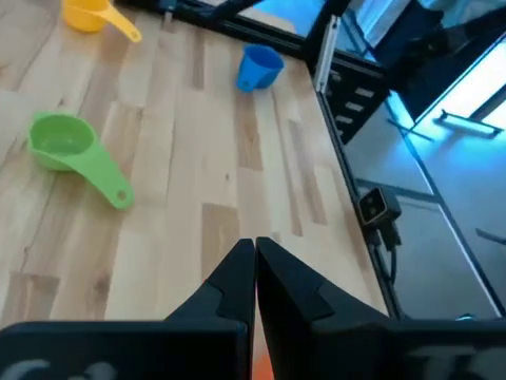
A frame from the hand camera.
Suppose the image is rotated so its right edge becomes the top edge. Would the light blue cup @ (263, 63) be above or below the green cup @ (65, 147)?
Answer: Above.
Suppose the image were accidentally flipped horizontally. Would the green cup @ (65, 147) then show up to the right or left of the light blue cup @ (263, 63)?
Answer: Right.
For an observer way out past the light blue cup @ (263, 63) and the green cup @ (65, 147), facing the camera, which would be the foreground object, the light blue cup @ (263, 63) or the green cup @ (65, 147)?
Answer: The light blue cup.
